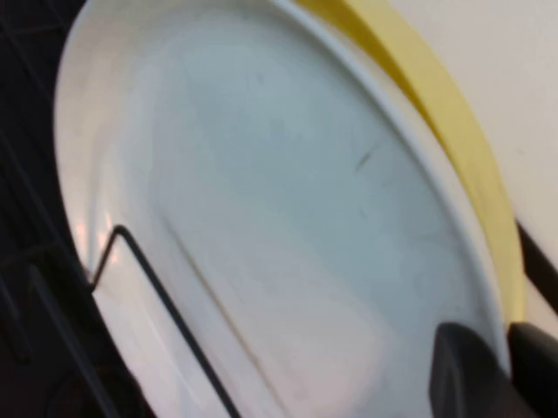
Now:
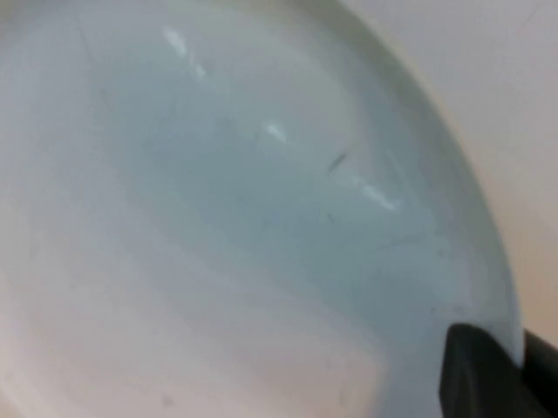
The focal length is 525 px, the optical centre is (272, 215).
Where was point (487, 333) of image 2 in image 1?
on the gripper
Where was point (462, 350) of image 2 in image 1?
on the gripper
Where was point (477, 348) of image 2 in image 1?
on the gripper
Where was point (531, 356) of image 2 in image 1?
on the gripper
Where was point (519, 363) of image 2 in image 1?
on the gripper
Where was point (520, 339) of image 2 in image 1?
on the gripper
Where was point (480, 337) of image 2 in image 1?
on the gripper
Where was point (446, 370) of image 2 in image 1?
on the gripper
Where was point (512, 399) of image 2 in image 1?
on the gripper
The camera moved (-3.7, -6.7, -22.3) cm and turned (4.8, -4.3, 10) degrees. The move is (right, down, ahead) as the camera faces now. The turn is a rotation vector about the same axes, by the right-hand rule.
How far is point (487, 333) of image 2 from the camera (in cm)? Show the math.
Match in image 1: it moves with the camera, so can't triangulate
Depth ~ 10.6 cm
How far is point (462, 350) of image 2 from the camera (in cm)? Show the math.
Match in image 1: it moves with the camera, so can't triangulate
Depth ~ 10.1 cm
